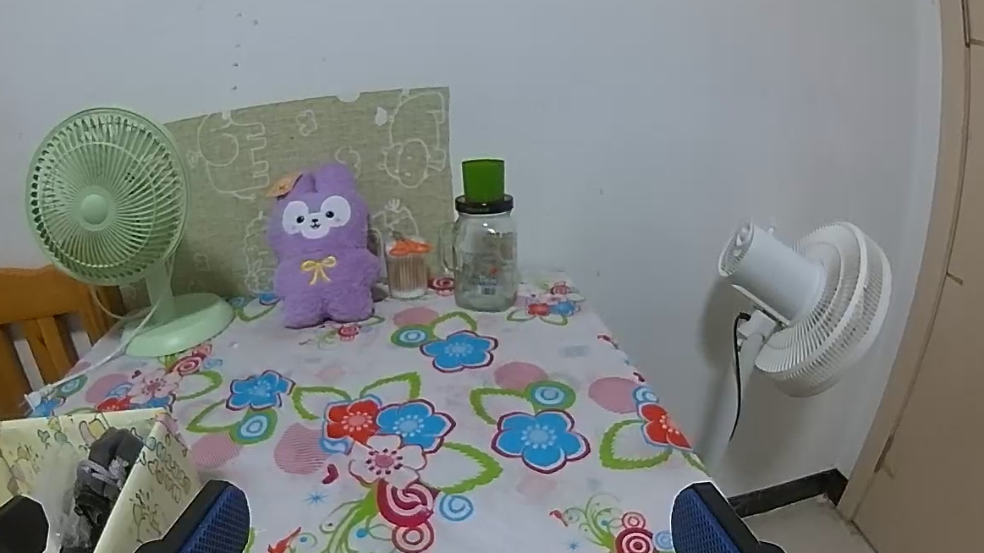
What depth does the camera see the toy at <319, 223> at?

Roughly 63.9 centimeters.

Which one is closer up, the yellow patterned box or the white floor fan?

The yellow patterned box is the nearer one.

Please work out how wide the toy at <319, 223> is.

I'd put it at 12.4 centimeters.

